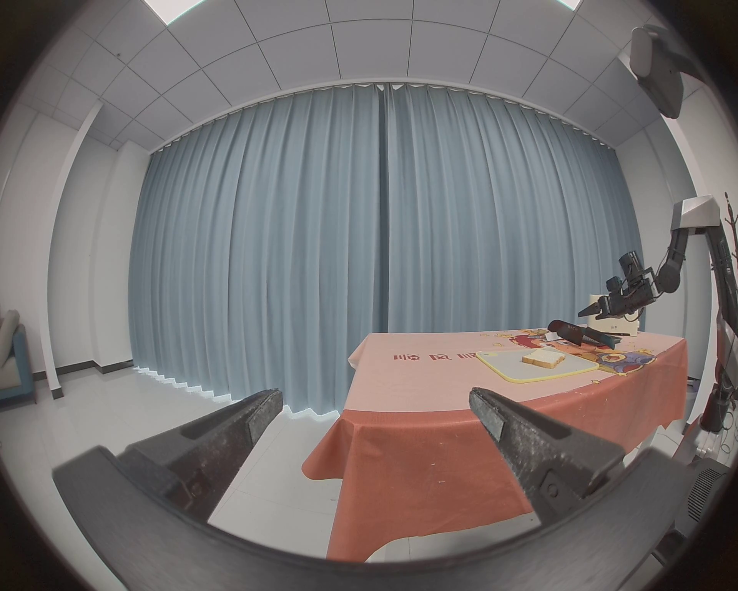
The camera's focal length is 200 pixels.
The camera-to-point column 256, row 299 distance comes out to 4.5 feet.
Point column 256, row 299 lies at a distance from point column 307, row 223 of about 2.2 feet.
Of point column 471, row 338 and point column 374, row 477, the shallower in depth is point column 374, row 477.
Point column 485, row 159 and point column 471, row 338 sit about 4.8 feet from each other.
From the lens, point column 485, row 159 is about 4.1 feet away.
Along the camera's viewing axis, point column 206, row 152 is 4.6 feet out.
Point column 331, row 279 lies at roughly 4.4 feet from the camera.
